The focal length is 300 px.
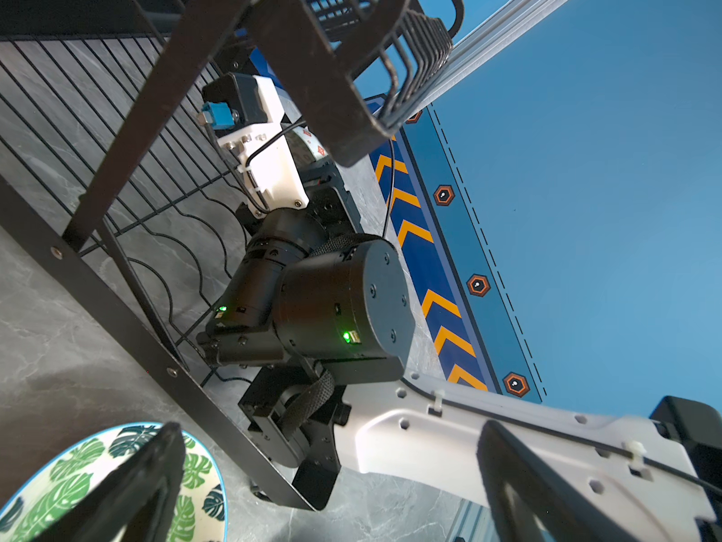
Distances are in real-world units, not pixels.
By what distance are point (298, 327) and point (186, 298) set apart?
168 millimetres

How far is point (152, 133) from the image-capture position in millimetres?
104

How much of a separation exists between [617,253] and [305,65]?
645 millimetres

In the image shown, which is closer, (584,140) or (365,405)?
(365,405)

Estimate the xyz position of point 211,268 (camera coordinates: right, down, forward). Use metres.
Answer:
(-0.153, -0.002, 0.297)

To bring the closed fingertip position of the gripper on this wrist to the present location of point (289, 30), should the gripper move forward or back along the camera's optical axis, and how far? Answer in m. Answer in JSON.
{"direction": "back", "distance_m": 0.018}

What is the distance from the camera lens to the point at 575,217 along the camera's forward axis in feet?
1.882

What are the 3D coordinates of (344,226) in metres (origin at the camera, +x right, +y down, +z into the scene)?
(-0.015, -0.034, 0.245)

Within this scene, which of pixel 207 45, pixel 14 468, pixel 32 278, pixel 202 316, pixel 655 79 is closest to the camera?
pixel 207 45

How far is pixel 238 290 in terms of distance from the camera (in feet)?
0.627

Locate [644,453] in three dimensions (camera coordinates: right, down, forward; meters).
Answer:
(0.139, 0.084, 0.164)

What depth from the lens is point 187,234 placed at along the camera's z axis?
0.287m

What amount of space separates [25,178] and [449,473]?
1.135 ft

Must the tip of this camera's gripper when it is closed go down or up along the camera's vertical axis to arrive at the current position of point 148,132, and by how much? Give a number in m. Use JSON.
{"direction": "up", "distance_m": 0.097}

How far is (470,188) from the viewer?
2.162ft

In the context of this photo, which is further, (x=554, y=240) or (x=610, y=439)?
(x=554, y=240)

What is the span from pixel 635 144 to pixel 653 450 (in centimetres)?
53.9

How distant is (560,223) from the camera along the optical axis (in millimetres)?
586

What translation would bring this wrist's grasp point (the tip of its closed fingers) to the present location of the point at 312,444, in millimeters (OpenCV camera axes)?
(-26, 61, 109)

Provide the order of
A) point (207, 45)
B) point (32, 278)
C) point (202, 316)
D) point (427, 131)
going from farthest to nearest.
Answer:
point (427, 131) > point (202, 316) > point (32, 278) > point (207, 45)

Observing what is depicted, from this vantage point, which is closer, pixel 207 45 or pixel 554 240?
pixel 207 45

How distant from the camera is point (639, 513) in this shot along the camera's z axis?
0.498ft

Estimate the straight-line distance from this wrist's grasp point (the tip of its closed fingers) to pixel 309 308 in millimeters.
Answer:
70

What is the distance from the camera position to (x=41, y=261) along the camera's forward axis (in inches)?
7.02

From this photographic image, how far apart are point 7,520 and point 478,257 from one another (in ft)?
2.256

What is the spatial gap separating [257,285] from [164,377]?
94 mm

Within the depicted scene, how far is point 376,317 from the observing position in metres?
0.147
